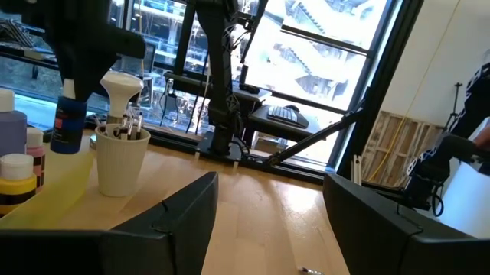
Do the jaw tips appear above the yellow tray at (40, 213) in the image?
Yes

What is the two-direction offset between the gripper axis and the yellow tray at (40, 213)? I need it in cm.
25.5 cm to the left, 12.5 cm down

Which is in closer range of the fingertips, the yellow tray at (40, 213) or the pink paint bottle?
The yellow tray

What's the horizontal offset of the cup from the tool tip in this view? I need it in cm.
21.0 cm to the left

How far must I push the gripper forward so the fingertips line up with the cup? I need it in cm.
25.6 cm

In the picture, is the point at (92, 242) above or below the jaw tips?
Below

